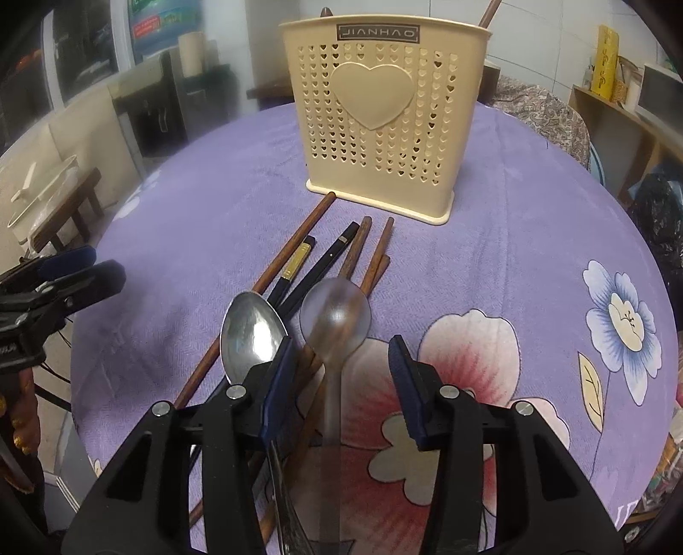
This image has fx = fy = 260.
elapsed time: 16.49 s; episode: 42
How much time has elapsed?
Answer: 16.49 s
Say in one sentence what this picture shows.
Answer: A black gripper is over a table where two spoons and several chopsticks lie in front of a perforated plastic holder.
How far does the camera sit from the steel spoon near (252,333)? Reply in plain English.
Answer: The range from the camera to the steel spoon near (252,333) is 0.114 meters.
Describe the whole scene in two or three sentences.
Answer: A table covered with a purple flowered cloth holds a cream perforated holder, with chopsticks, a metal spoon and a translucent spoon lying in front of it. The dark jaws of a gripper reach in from the bottom, and another black gripper is partly visible at the left edge. Behind the table is a cluttered room with a tiled wall and a wooden shelf on the right.
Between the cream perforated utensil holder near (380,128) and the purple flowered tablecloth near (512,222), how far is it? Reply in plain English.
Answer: The straight-line distance between the purple flowered tablecloth near (512,222) and the cream perforated utensil holder near (380,128) is 0.147 meters.
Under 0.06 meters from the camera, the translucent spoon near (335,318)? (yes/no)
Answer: No
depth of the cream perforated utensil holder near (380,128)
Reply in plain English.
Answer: From the viewpoint of this photo, the cream perforated utensil holder near (380,128) is 0.160 meters away.
